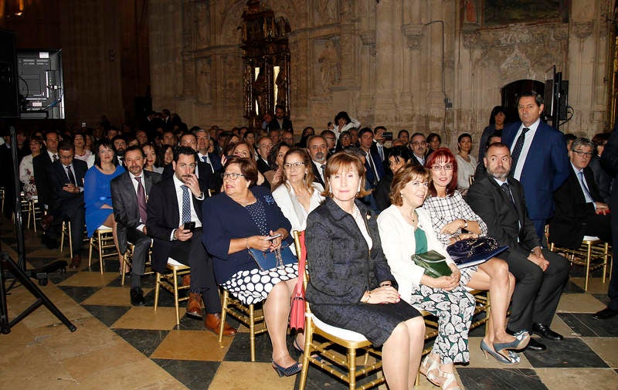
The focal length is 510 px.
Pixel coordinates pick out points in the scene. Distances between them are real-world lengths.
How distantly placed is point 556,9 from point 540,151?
25.5ft

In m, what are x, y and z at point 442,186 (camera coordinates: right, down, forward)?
(1.00, -0.06, 3.80)

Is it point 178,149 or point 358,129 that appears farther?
point 358,129

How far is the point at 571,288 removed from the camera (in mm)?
5102

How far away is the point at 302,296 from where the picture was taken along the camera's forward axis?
305 cm

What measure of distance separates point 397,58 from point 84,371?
31.7 ft

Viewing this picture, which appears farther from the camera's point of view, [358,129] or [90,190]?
[358,129]

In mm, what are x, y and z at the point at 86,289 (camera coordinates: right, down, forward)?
(-2281, 972, 5172)

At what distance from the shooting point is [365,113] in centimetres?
1184

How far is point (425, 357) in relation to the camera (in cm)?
368

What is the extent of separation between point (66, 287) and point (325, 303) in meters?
3.53

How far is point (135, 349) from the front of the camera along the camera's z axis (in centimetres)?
381

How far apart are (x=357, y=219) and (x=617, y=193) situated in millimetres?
2656

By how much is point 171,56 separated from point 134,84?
394 inches

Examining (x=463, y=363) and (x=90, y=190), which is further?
(x=90, y=190)

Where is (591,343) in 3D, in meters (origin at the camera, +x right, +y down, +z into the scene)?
(2.16, 1.13, 3.86)

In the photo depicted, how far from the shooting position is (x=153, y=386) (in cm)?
327

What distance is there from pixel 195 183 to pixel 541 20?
9466 mm

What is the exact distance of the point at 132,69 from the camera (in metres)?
26.2

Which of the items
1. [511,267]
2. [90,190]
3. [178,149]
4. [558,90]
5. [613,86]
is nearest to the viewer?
[511,267]

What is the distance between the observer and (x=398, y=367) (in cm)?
268

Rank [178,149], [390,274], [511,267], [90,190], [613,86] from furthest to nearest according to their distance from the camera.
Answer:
[613,86] > [90,190] > [178,149] > [511,267] > [390,274]

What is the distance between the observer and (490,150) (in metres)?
4.00
